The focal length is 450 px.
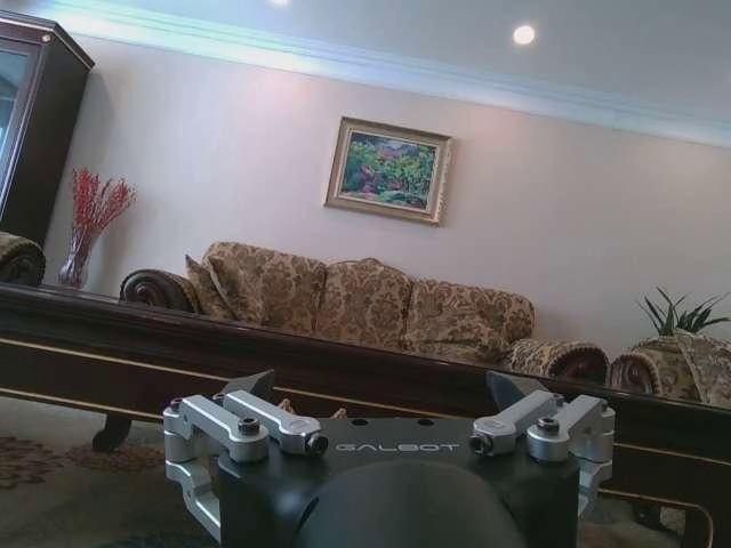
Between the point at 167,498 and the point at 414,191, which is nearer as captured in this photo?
the point at 167,498

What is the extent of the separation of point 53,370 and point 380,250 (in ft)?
7.50

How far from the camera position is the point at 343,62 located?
10.337ft

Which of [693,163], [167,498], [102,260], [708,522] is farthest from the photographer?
[693,163]

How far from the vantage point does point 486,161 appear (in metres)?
3.09

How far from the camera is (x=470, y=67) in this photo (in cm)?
310.8

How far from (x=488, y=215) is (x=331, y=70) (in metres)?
1.50

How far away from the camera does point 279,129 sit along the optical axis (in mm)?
3072

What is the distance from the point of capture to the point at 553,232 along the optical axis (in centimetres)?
302.4

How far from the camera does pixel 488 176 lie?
3.07m

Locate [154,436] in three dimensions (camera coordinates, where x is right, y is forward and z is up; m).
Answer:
(-0.807, 1.745, -0.629)

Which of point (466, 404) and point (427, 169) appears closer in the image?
point (466, 404)

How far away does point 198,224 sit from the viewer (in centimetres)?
296.8

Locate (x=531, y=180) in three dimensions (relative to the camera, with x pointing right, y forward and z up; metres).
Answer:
(1.183, 3.075, 0.664)

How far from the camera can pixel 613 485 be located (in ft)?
2.81

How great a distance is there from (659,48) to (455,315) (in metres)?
2.02

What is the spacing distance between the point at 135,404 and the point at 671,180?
3573 millimetres
